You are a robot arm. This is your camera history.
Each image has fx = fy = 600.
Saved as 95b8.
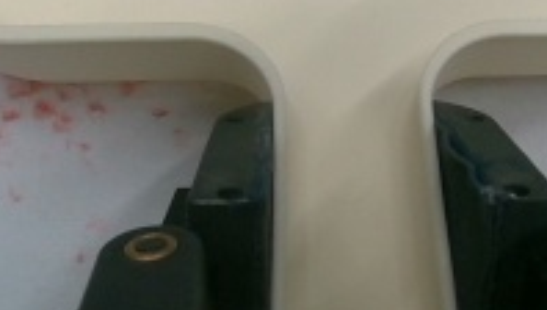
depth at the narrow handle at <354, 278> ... 10 cm
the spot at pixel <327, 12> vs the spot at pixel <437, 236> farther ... the spot at pixel <327, 12>
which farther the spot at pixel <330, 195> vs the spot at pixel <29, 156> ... the spot at pixel <29, 156>
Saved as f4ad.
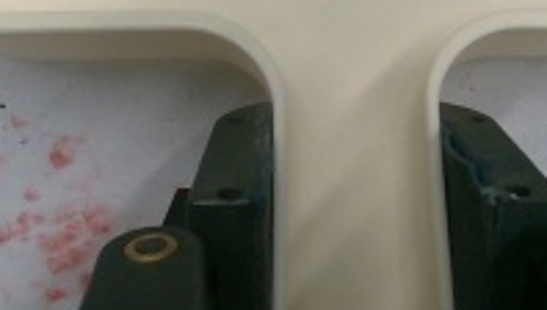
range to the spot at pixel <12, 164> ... 12 cm
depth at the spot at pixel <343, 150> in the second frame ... 10 cm
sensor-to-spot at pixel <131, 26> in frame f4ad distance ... 9 cm
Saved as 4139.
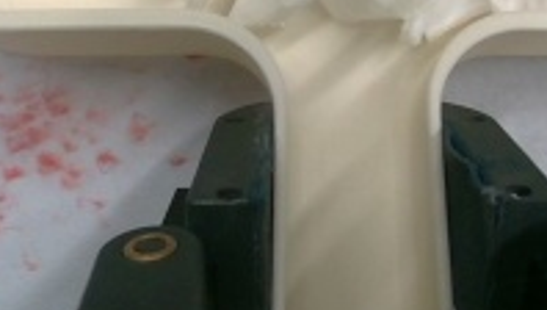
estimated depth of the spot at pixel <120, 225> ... 11 cm
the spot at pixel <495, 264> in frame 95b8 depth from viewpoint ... 7 cm
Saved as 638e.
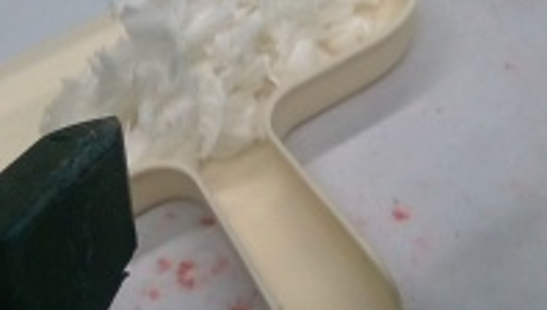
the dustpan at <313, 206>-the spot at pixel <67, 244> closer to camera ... the spot at pixel <67, 244>
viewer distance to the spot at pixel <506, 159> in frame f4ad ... 8 cm
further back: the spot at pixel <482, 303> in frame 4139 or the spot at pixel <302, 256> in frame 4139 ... the spot at pixel <302, 256> in frame 4139
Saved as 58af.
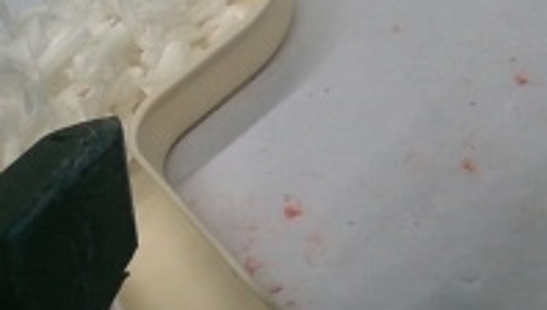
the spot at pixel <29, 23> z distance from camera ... 19 cm
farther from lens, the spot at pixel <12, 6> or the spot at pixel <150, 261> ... the spot at pixel <12, 6>
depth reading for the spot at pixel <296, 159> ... 16 cm
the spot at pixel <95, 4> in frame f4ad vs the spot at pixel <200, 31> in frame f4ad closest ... the spot at pixel <200, 31> in frame f4ad
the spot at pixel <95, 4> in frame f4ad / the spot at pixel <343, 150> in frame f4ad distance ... 5 cm
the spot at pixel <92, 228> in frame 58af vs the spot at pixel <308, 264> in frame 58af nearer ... the spot at pixel <92, 228> in frame 58af
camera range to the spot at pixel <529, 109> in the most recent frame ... 15 cm
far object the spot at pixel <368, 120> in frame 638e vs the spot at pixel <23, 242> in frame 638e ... the spot at pixel <368, 120> in frame 638e
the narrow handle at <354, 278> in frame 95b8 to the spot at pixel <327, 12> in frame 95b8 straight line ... 5 cm
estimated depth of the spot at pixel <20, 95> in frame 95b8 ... 13 cm
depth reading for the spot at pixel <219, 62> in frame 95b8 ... 10 cm
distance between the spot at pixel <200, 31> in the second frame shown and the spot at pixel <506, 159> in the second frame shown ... 5 cm
